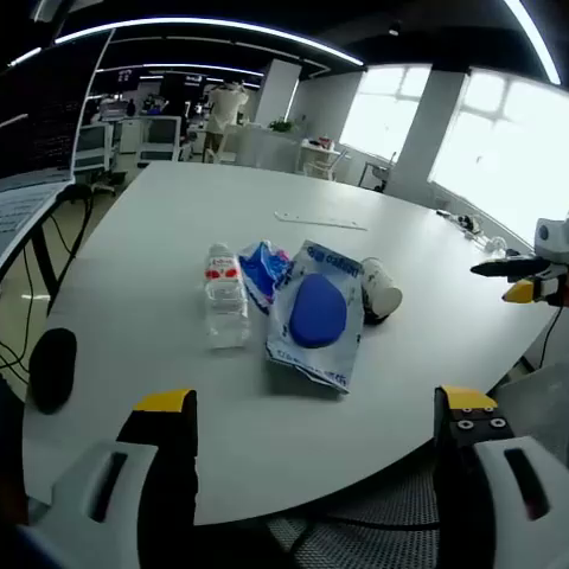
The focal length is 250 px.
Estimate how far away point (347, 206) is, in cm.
91.6
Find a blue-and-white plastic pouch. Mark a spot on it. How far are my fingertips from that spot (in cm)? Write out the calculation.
Where the fingertips would meet: pixel (311, 379), depth ≈ 12.4 cm
Blue-and-white plastic pouch: pixel (327, 364), depth ≈ 28.7 cm
Forward = object depth − fingertip depth = 28.7 − 12.4 = 16.3 cm
Right of the fingertips ≈ 1.6 cm
Down from the fingertips ≈ 4.7 cm
Total distance = √(forward² + right² + down²) = √(16.3² + 1.6² + 4.7²) = 17.0 cm
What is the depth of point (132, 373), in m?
0.199
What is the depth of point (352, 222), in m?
0.779
